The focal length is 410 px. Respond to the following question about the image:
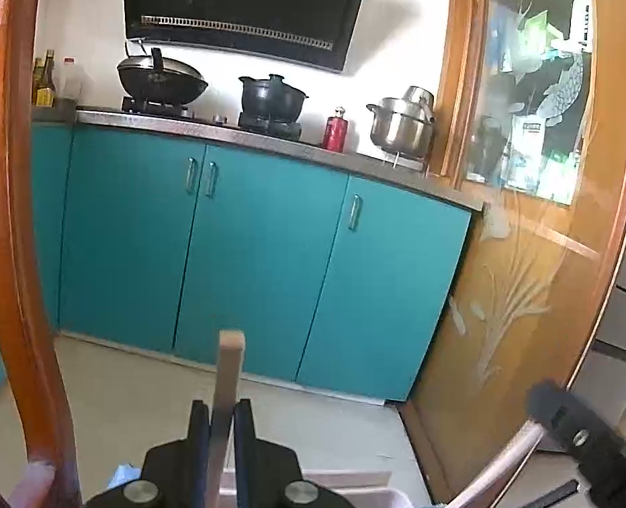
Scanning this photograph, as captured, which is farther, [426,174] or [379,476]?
[426,174]

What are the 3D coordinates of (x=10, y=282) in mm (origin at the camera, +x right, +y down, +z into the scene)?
(-180, 12, 200)

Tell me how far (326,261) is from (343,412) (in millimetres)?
518

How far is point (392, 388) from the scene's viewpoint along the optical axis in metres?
1.403

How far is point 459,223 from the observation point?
1270 mm

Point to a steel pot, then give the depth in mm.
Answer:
(402, 122), 1520 mm

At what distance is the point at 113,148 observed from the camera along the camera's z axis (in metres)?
1.092

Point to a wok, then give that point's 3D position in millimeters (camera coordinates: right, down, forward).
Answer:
(162, 78), at (-446, -574, 1174)

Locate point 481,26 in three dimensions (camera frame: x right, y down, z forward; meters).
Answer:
(0.725, -0.916, 1.386)

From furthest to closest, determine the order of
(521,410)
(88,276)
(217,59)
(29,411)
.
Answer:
(217,59) > (88,276) > (521,410) > (29,411)

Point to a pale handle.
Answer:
[493,472]

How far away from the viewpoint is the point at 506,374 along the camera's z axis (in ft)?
3.100

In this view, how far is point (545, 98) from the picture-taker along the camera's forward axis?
0.995 meters

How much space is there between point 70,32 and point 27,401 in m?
1.785

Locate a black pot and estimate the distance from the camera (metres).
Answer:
[273, 95], 1.320 metres

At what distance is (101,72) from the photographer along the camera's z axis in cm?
145.4

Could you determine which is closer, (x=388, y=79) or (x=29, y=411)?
(x=29, y=411)

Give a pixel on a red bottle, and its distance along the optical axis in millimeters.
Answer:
(336, 129), 1584 millimeters

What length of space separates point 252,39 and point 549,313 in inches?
53.68

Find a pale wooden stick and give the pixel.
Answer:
(229, 374)

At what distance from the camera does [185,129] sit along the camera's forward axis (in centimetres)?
109.8

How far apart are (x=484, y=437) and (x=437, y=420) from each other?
27.1cm

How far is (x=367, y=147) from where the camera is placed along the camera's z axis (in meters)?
1.688
